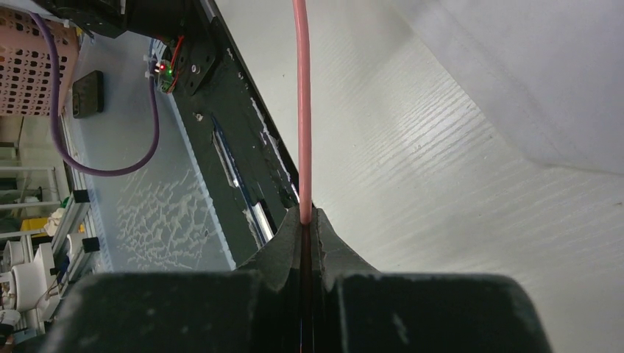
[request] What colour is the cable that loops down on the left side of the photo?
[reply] The looping cable is purple.
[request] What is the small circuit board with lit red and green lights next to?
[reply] It is next to the black mount on the edge of the dark strip, near the purple cable.
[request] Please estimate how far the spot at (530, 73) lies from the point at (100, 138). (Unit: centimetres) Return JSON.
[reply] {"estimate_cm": 66.6}
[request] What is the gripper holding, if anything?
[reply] It is holding a thin pink rod or cable-like object between its dark fingers.
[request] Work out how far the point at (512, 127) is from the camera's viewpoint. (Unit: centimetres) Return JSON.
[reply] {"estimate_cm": 17.0}
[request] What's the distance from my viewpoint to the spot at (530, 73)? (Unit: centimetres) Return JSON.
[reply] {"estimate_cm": 16.2}
